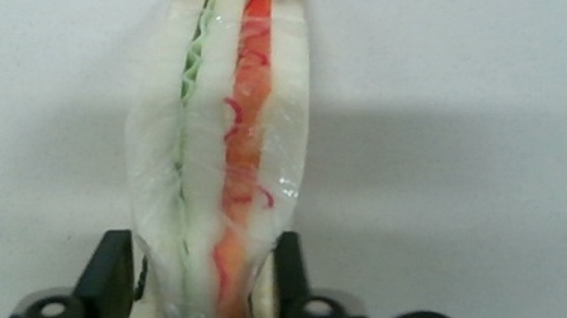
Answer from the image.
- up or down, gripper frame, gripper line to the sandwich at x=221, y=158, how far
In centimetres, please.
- 2.9 cm up
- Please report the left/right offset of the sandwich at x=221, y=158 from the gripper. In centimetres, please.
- 0.5 cm right
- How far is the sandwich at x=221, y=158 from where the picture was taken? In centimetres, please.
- 16.1 cm
